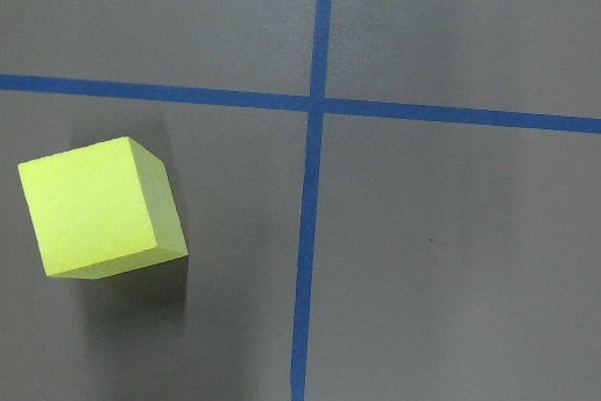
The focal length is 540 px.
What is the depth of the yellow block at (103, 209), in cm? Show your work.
Actual size ≈ 7.9 cm
Opposite edges: (34, 228), (171, 192)
Size in the image = sqrt((171 - 34)^2 + (228 - 192)^2) = 142 px
Depth = focal length * actual size / size in the image = 540 * 7.9 / 142 = 30.0 cm
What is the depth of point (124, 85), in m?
0.345
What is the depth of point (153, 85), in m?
0.346
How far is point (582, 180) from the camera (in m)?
0.358
